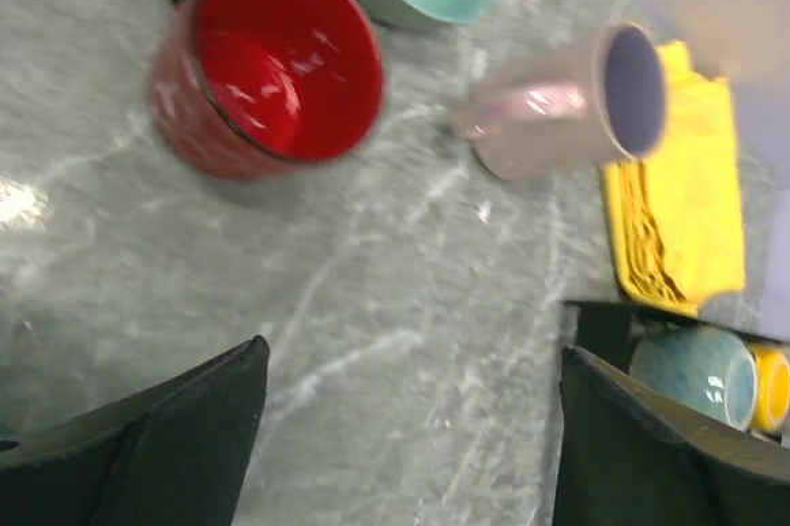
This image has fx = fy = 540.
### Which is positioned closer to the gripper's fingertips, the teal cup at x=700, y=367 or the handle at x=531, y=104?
the handle

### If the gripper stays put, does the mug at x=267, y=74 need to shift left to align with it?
no

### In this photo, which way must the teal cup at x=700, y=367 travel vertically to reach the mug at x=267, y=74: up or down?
up

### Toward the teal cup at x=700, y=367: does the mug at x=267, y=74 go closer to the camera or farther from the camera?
farther

